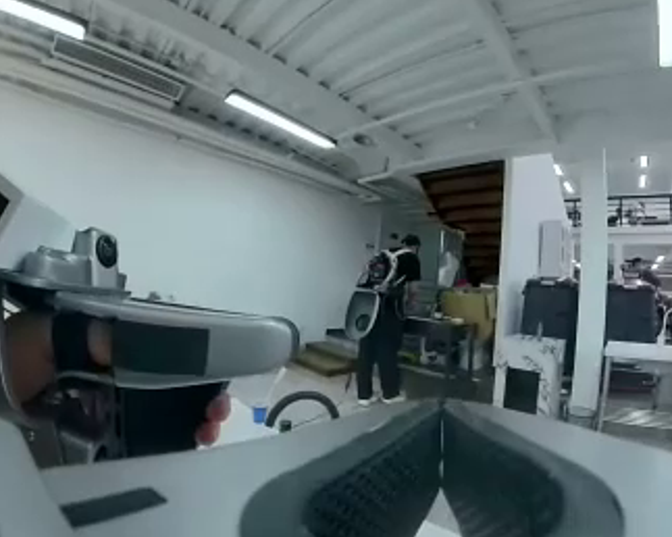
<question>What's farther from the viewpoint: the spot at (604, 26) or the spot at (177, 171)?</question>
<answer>the spot at (177, 171)</answer>
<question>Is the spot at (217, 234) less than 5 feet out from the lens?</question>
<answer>no</answer>
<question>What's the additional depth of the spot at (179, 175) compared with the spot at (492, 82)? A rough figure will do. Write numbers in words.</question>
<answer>four feet</answer>
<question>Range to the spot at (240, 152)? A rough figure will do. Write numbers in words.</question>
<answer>twelve feet</answer>
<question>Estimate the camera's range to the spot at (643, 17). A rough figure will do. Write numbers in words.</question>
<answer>three feet</answer>
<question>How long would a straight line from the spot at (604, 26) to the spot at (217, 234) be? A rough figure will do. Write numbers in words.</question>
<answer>thirteen feet</answer>
